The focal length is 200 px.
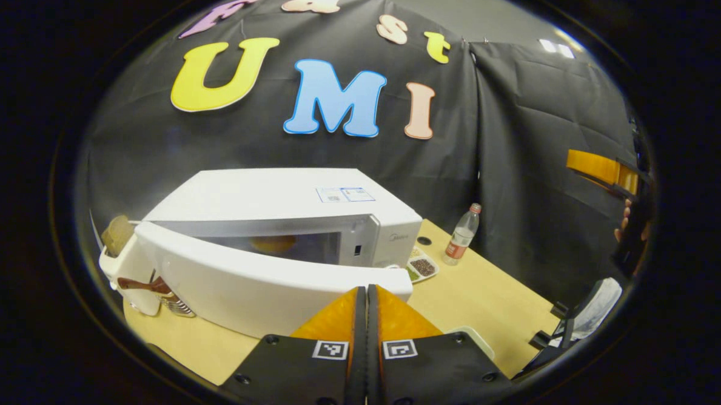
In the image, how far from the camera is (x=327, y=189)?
1.087 feet

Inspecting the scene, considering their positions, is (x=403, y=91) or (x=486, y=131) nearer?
(x=403, y=91)

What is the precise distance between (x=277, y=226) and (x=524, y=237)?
1067 mm

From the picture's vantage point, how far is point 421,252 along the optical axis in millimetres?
604

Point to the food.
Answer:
(273, 242)

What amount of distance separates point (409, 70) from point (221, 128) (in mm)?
773

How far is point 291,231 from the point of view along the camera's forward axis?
22.8cm

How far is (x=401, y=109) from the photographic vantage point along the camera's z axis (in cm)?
70.5

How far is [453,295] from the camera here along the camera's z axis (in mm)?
426

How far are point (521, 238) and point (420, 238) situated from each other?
0.592 metres

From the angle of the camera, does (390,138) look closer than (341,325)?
No

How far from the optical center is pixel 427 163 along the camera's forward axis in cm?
86.1

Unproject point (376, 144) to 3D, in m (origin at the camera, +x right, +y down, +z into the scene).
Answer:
(0.063, -0.260, 0.730)

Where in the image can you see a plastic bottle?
(463, 234)

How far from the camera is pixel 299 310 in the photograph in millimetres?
140

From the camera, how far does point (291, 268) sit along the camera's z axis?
0.449 feet

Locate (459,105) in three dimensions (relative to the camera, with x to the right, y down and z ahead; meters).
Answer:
(0.532, -0.600, 0.822)

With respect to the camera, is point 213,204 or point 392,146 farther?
point 392,146

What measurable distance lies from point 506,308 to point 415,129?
0.848 metres
